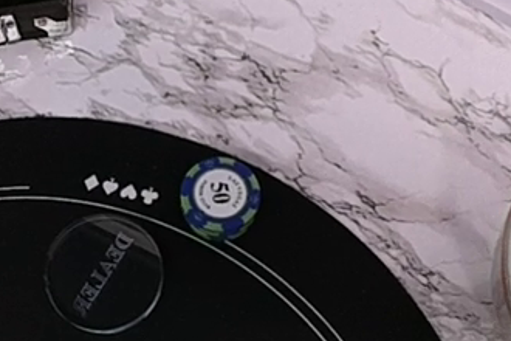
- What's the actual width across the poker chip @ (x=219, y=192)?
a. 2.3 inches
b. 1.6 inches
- b
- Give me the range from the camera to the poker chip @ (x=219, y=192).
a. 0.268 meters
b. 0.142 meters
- a
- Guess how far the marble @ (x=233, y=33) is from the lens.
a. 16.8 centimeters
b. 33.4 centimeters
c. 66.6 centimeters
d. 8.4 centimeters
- b
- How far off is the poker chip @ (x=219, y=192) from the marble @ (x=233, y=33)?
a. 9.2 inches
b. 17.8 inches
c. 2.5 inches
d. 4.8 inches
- d
